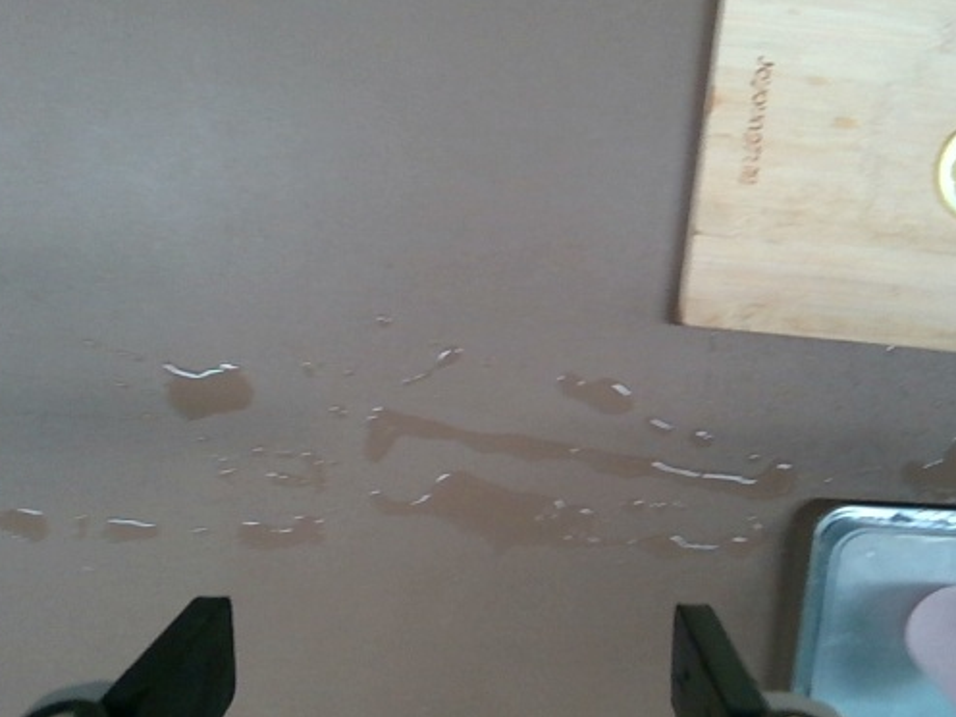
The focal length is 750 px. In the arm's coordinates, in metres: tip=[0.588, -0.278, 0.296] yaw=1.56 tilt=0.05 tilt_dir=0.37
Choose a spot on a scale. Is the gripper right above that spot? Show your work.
Scale: pixel (881, 571)
Going straight down, the gripper lands at: (475, 398)
Gap right in the image: about 0.241 m
Gap up in the image: about -0.105 m
Image right, in the arm's axes = (cos(yaw), sin(yaw)) = (cos(1.56), sin(1.56)) = (0.011, 1.000)
Image up, in the arm's axes = (-sin(yaw), cos(yaw)) = (-1.000, 0.011)
Move = gap right * image right + gap up * image up = 0.241 * (0.011, 1.000) + (-0.105) * (-1.000, 0.011) = (0.108, 0.240) m
Goal = tip + move = (0.588, -0.278) + (0.108, 0.240) = (0.696, -0.038) m
Distance to move = sqrt(0.108^2 + 0.240^2) = 0.263 m
Lined up (within 0.02 m)? 0.263 >= 0.02, so no
